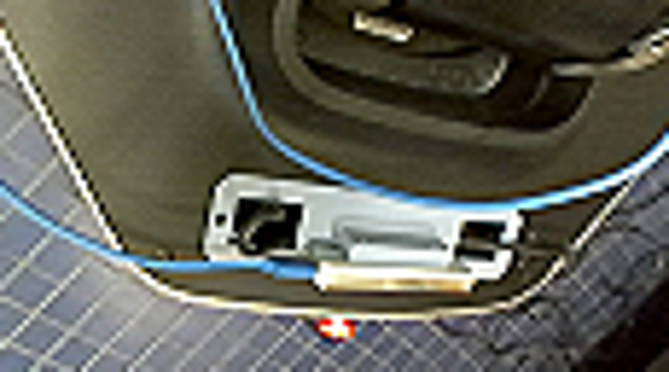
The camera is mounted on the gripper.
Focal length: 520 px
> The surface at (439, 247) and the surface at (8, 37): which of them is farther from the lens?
the surface at (439, 247)
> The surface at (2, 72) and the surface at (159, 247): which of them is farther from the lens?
the surface at (2, 72)
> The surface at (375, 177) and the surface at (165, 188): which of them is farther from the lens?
the surface at (375, 177)
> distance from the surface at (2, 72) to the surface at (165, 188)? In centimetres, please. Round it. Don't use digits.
thirty-five centimetres
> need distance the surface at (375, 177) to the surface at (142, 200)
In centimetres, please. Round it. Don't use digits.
fourteen centimetres
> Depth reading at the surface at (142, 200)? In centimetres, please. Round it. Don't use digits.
twenty-seven centimetres
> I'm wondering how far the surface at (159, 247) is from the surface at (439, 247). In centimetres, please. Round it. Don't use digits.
seventeen centimetres
